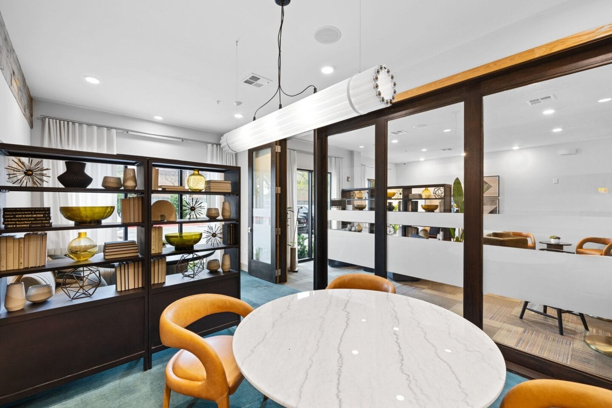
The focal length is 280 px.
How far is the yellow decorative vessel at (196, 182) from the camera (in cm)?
258.4
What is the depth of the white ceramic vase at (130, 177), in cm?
225.4
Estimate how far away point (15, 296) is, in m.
1.79
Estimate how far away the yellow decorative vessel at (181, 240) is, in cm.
253.1
